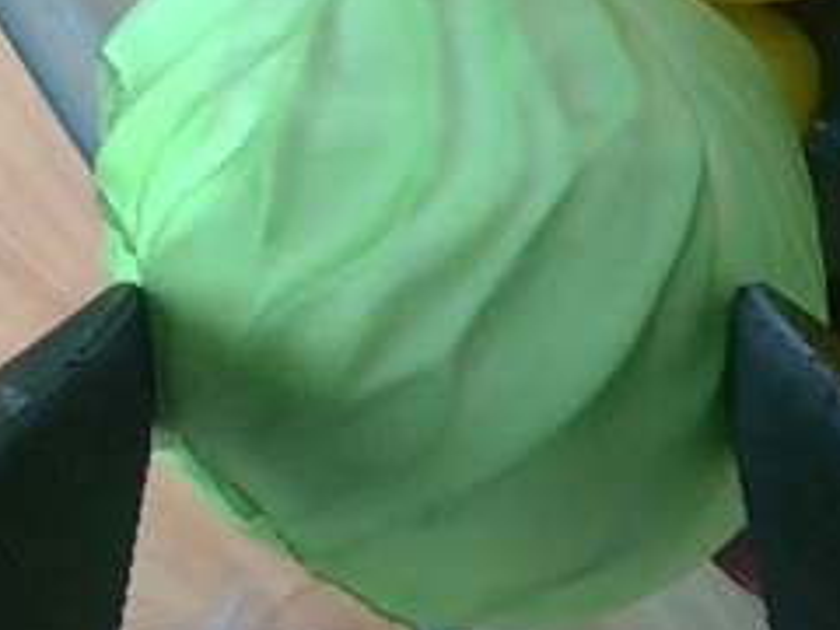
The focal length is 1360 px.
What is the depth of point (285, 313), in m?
0.128
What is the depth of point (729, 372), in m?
0.146
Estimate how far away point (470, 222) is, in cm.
12.6
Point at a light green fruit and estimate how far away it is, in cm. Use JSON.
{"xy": [446, 173], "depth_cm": 12.7}
